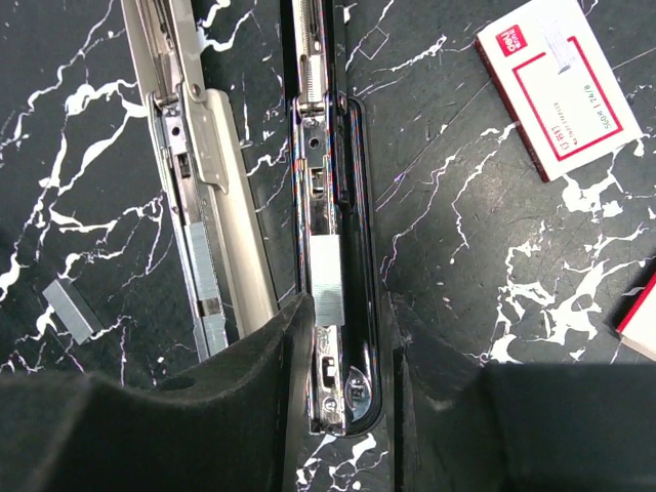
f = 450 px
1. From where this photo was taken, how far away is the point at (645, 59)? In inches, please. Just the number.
6.6
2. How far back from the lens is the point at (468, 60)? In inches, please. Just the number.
7.4
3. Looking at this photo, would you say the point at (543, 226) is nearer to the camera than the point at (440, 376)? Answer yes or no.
no
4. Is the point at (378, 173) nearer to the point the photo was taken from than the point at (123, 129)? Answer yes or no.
yes
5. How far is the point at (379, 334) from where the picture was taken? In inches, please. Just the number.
7.9
